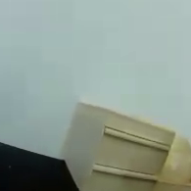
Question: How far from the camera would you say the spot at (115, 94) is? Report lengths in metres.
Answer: The distance between the lens and the spot at (115, 94) is 0.541 m.

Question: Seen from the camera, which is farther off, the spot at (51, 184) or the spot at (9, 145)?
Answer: Of the spot at (51, 184) and the spot at (9, 145), the more distant from the viewpoint is the spot at (9, 145).

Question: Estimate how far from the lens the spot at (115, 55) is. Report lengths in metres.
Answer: From the viewpoint of this photo, the spot at (115, 55) is 0.536 m away.

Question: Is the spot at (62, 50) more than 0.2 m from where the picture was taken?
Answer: yes

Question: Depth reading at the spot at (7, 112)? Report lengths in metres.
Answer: Seen from the camera, the spot at (7, 112) lies at a depth of 0.462 m.

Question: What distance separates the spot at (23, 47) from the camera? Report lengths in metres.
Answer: From the viewpoint of this photo, the spot at (23, 47) is 0.468 m away.

